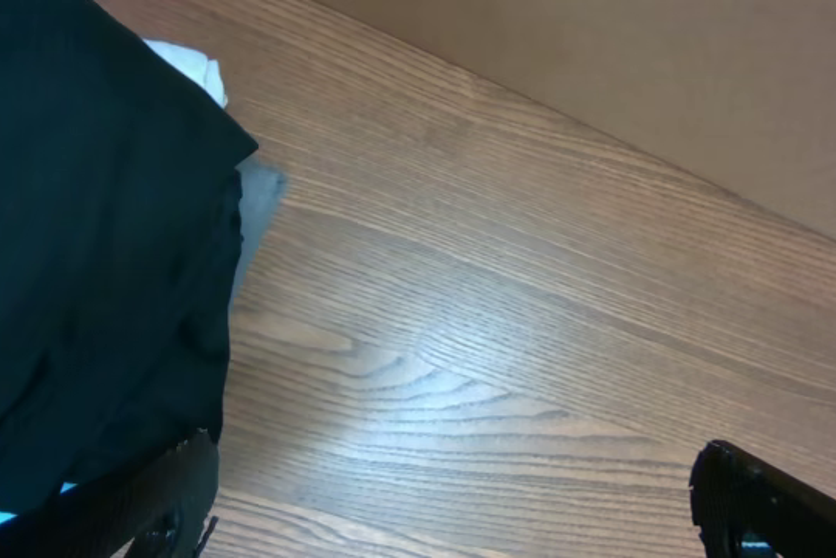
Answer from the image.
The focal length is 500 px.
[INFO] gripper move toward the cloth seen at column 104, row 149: Left 15.2 cm, up 2.9 cm and forward 14.5 cm.
